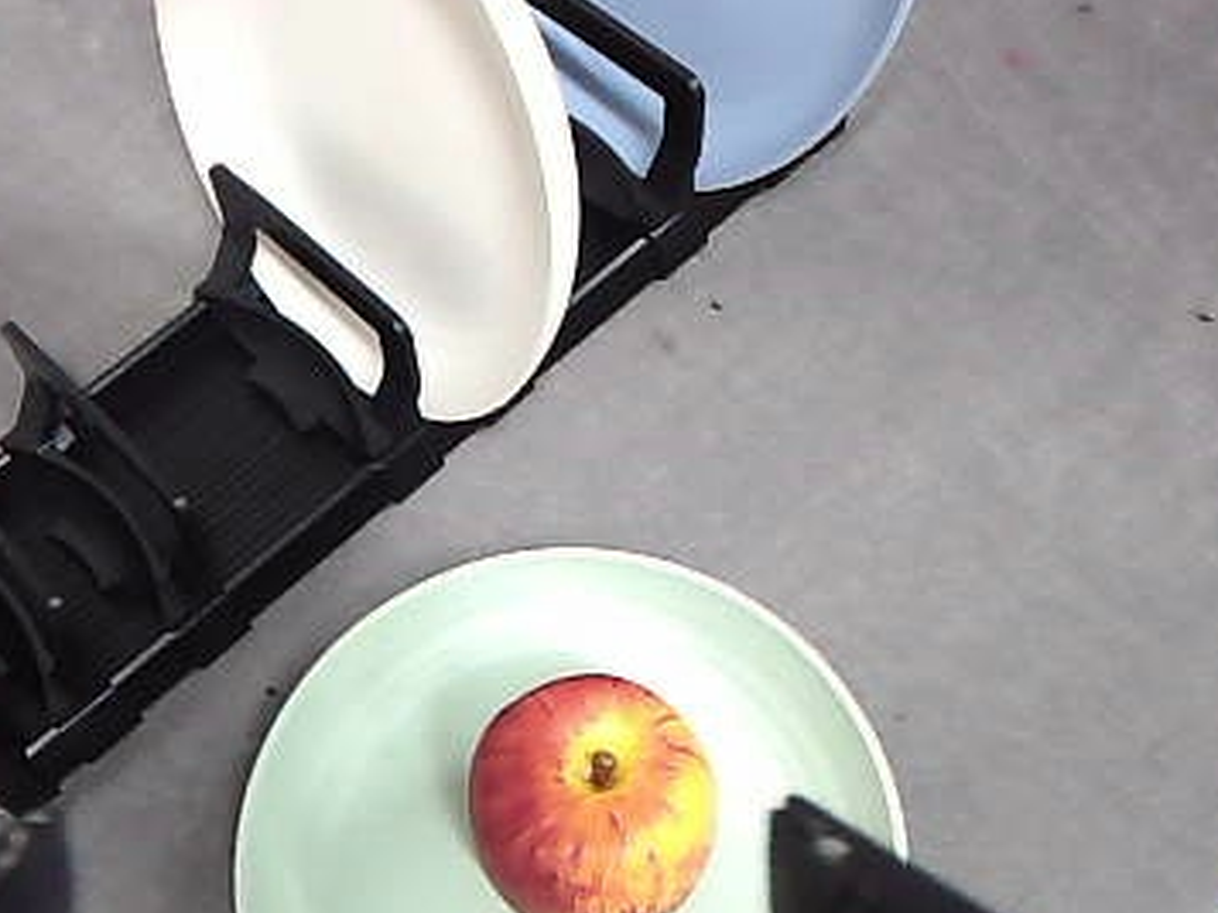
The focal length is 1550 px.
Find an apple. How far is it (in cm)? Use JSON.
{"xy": [593, 795], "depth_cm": 42.4}
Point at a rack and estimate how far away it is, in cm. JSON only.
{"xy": [39, 589], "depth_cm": 54.1}
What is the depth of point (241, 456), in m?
0.569
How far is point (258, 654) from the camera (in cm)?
53.8
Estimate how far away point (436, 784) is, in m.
0.502
